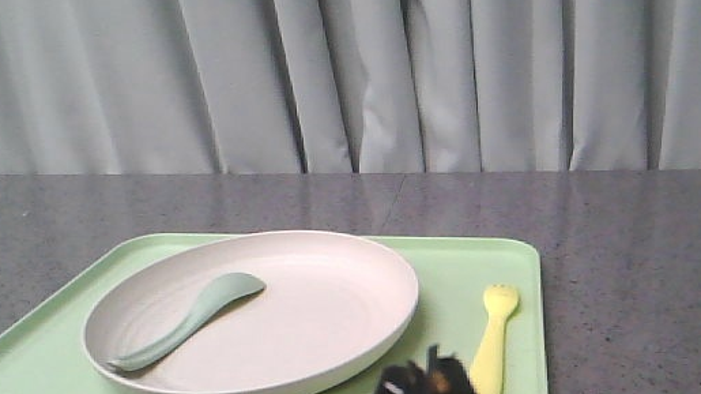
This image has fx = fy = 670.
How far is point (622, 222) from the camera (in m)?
0.644
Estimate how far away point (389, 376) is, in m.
0.111
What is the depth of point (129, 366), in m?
0.429
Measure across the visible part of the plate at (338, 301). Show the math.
Actual size ≈ 21.5 cm
Opposite edges: (88, 354), (417, 289)
Apparent size = √((417 − 88)² + (354 − 289)²) = 335 px
